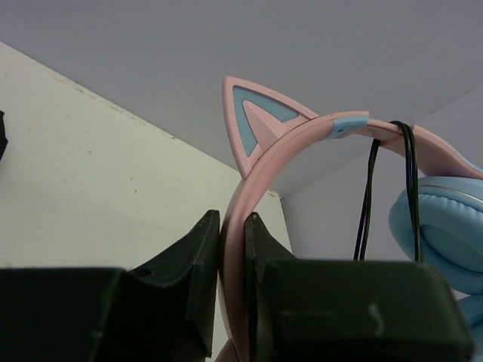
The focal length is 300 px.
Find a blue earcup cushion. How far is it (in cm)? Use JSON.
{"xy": [450, 200], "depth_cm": 17.3}
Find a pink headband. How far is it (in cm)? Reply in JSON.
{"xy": [281, 139], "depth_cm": 14.1}
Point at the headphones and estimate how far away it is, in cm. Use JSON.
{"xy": [270, 127], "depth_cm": 14.4}
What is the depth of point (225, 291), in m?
0.128
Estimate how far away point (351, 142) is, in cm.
87.4
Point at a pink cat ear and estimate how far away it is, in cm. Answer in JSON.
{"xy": [260, 115], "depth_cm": 14.5}
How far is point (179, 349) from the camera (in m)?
0.067
